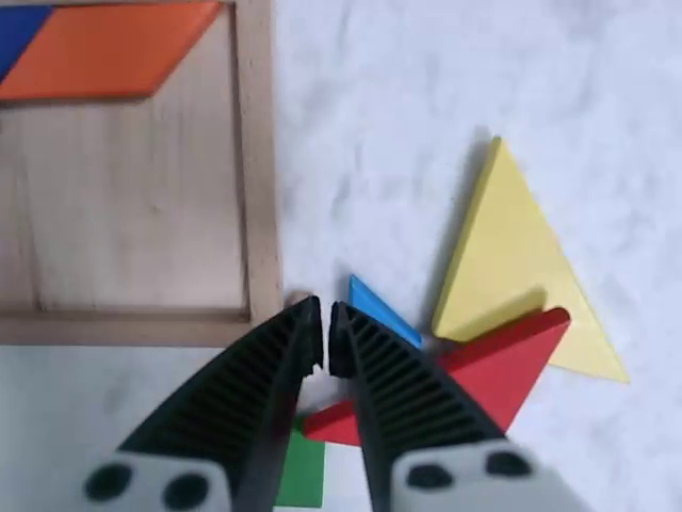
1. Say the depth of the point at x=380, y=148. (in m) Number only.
0.162
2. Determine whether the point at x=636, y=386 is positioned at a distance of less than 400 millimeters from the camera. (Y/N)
Y
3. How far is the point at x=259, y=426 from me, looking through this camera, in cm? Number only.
8.8
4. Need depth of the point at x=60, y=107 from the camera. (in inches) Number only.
6.5
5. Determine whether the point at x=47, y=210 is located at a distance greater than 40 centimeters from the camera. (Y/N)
N
